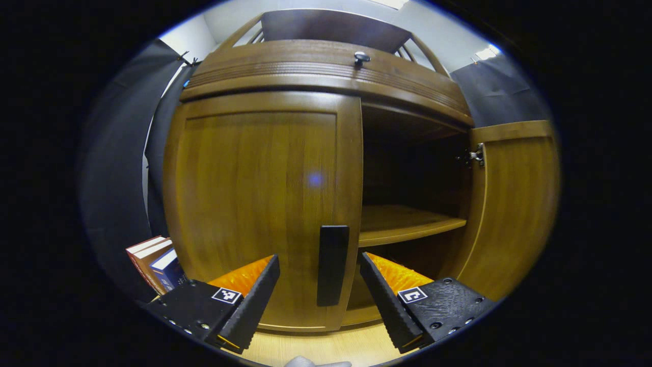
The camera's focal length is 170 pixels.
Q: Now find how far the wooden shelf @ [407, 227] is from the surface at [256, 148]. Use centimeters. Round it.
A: Roughly 27 cm.
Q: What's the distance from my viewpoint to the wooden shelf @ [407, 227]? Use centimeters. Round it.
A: Roughly 25 cm.
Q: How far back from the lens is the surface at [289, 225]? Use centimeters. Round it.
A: Roughly 19 cm.
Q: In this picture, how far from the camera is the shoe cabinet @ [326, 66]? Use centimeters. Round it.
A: Roughly 18 cm.
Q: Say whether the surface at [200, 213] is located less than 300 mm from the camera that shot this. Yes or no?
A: Yes.
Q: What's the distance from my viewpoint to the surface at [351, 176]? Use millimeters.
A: Roughly 195 mm.
